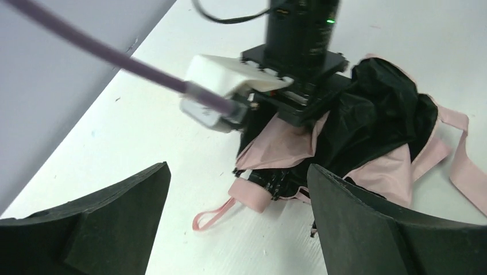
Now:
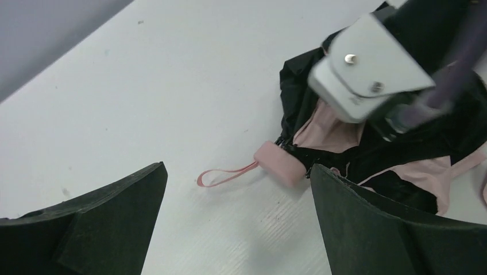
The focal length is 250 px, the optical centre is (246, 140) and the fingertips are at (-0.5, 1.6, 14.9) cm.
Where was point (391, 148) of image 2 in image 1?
[346, 153]
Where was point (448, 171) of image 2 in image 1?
[405, 163]
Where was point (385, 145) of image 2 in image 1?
[339, 153]
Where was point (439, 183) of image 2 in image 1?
[396, 179]
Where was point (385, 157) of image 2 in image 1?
[342, 164]
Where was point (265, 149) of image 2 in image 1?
[235, 185]
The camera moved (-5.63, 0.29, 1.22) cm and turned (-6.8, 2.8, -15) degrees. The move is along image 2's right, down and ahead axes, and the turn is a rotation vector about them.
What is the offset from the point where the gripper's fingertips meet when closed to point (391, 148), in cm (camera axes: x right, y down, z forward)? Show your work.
In image 1: (346, 153)
Lens distortion: small
With the camera's turn undone = (346, 153) rotated by (6.8, -2.8, 15) degrees = (329, 147)
Disparity in x = 329 − 391 = -62 px
Pixels from centre = 329 − 246 = 83 px
Depth = (focal length × move right − pixels from centre × move ahead) / disparity = (250 × (-5.63) − 83 × 1.22) / (-62) = (-1407.5 − 101.26) / (-62) = -1508.76 / (-62) = 24.3 cm
Right of the camera = (x − centre x) × depth / focal length = (391 − 246) × 24.3 / 250 = 14.1 cm
Down from the camera = (y − centre y) × depth / focal length = (148 − 140) × 24.3 / 250 = 0.8 cm
Offset = (right, down, depth) − fingertips = (14.1, 0.8, 24.3) − (-0.5, 1.6, 14.9) = (14.6, -0.8, 9.4) cm
If I closed now, would that point be between the fingertips? no
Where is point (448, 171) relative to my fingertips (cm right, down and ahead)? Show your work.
In image 1: (405, 163)
Lens distortion: small
With the camera's turn undone = (405, 163) rotated by (6.8, -2.8, 15) degrees = (380, 171)
Disparity in x = 380 − 448 = -68 px
Pixels from centre = 380 − 246 = 134 px
Depth = (focal length × move right − pixels from centre × move ahead) / disparity = (250 × (-5.63) − 134 × 1.22) / (-68) = (-1407.5 − 163.48) / (-68) = -1570.98 / (-68) = 23.1 cm
Right of the camera ≈ 18.9 cm
Down from the camera ≈ 2.9 cm
Offset = (right, down, depth) − fingertips = (18.9, 2.9, 23.1) − (-0.5, 1.6, 14.9) = (19.4, 1.3, 8.2) cm
If I closed now, would that point be between the fingertips? no
